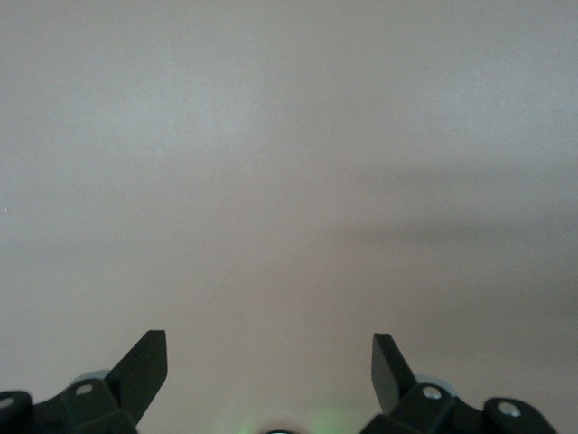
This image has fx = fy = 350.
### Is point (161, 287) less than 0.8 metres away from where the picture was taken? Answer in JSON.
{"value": true}

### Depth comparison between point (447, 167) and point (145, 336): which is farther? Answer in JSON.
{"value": "point (447, 167)"}

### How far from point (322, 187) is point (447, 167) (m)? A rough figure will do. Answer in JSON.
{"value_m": 0.21}

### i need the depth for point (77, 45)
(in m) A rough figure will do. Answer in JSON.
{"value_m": 0.55}

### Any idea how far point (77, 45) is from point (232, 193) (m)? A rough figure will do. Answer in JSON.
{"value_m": 0.33}

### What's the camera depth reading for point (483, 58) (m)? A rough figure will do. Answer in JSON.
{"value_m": 0.53}

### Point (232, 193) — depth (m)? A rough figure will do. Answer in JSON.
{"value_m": 0.59}

